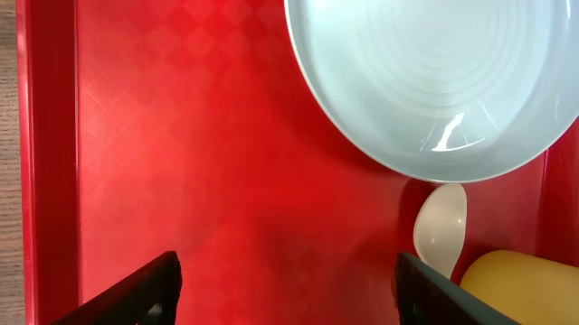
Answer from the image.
From the wrist camera view, how far is the red tray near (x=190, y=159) from the fingertips? I need it in inches. Round it. Spell it out.
Answer:
Three inches
From the wrist camera view, how far is the spoon from the fingertips? I need it in inches. Round it. Spell it out.
Answer:
Four inches
